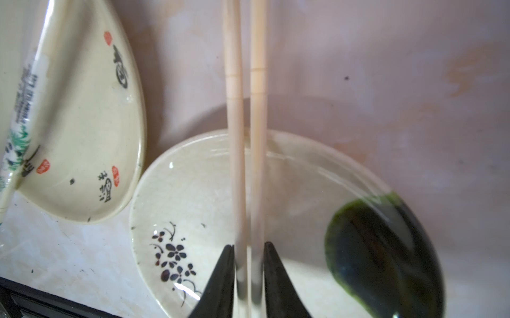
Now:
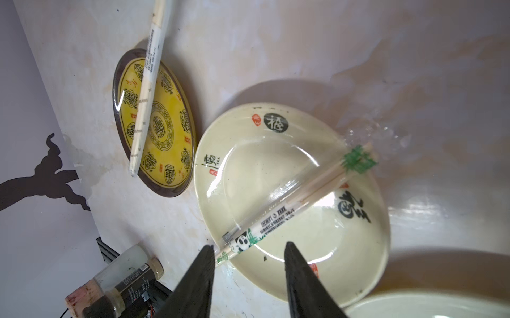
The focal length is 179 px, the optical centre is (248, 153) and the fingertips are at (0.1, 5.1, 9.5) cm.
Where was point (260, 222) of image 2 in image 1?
[14, 108]
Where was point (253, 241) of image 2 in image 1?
[16, 141]
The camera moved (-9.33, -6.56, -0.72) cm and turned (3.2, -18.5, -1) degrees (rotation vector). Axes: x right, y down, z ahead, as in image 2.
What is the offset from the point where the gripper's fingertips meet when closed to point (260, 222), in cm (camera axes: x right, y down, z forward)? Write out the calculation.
Match in image 1: (14, 108)
Lens distortion: small
Without the rotation = (14, 108) rotated by (-3.2, 18.5, 1) degrees = (129, 126)
Disparity in x = 129 - 260 = -131 px
Pixels from centre = 129 - 248 = -119 px
Depth = (focal length * move right - pixels from centre * move ahead) / disparity = (179 * (-9.33) - (-119) * (-0.72)) / (-131) = (-1670.07 - 85.68) / (-131) = -1755.75 / (-131) = 13.4 cm
Right of the camera: about 0.9 cm
Down from the camera: about 4.9 cm
From the fingertips = (right, down, depth) - fingertips = (0.9, 4.9, 13.4) - (0.1, 5.1, 9.5) = (0.8, -0.2, 3.9) cm
Between the fingers? no
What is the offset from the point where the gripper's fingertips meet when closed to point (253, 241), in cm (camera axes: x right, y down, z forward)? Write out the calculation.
Match in image 1: (16, 141)
Lens distortion: small
Without the rotation = (16, 141) rotated by (-3.2, 18.5, 1) degrees = (128, 150)
Disparity in x = 128 - 253 = -125 px
Pixels from centre = 128 - 248 = -120 px
Depth = (focal length * move right - pixels from centre * move ahead) / disparity = (179 * (-9.33) - (-120) * (-0.72)) / (-125) = (-1670.07 - 86.4) / (-125) = -1756.47 / (-125) = 14.1 cm
Right of the camera: about 0.4 cm
Down from the camera: about 6.5 cm
From the fingertips = (right, down, depth) - fingertips = (0.4, 6.5, 14.1) - (0.1, 5.1, 9.5) = (0.3, 1.4, 4.6) cm
Between the fingers? no
